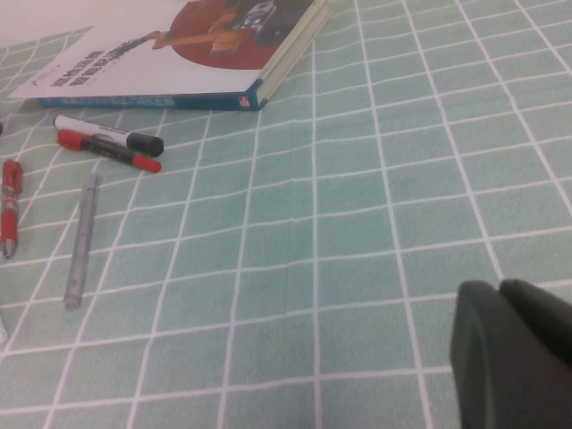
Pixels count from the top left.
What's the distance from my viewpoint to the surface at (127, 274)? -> About 34.7 centimeters
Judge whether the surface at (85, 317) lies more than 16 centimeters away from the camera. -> Yep
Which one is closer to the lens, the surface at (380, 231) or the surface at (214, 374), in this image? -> The surface at (214, 374)
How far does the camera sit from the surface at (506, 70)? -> About 41.8 centimeters
